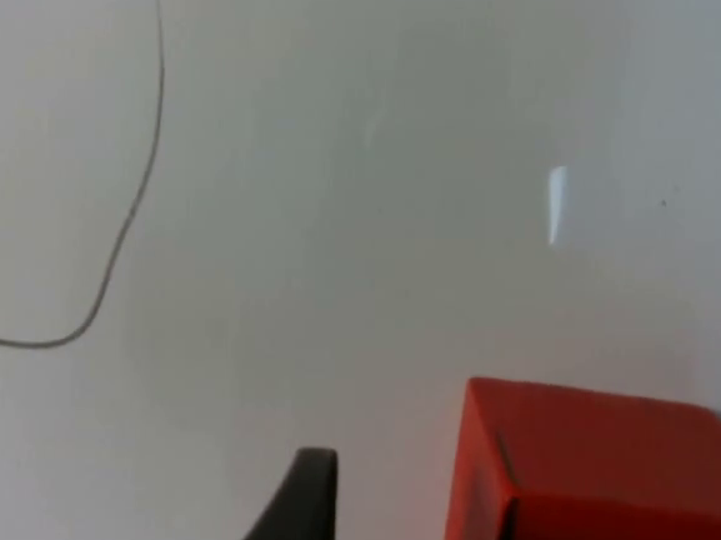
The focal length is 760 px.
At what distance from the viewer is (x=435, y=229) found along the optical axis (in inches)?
6.13

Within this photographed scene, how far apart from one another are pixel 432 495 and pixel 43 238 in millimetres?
99

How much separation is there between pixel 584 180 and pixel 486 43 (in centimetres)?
3.3

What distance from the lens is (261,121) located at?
0.507 feet

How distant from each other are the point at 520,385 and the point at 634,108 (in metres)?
0.059

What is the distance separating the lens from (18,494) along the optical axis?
0.170 m

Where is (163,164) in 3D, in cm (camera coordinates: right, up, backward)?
(-4.0, 2.2, -15.7)

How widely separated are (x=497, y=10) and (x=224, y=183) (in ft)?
0.208

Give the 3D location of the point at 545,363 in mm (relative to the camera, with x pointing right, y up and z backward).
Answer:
(38, -19, -158)

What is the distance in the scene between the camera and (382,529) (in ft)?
0.545

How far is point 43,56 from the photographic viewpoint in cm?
15.5

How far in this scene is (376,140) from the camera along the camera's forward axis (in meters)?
0.154

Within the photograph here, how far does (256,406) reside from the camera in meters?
0.163

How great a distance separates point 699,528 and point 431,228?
74 millimetres

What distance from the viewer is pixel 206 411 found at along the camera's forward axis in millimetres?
164

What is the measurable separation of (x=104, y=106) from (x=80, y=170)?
0.014 metres

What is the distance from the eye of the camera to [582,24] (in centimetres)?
14.9

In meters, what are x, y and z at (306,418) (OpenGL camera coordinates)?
(-0.012, -0.032, -0.163)
